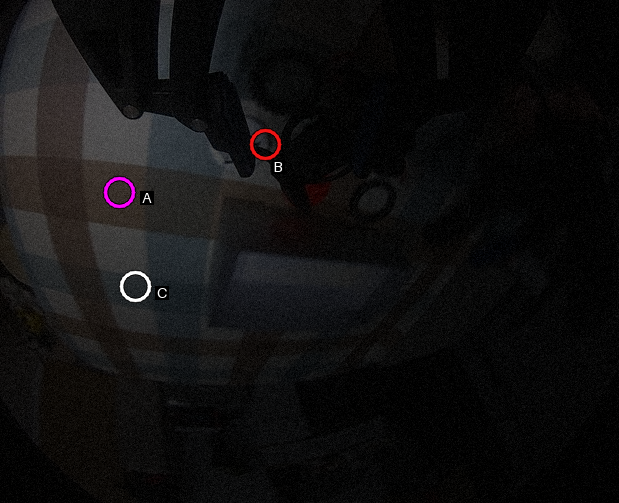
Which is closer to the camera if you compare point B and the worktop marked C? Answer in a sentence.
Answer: Point B sits closer.
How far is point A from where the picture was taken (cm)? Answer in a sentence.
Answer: The camera is 15 cm from point A.
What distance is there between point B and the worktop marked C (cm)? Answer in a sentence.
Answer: I'd say 21 cm.
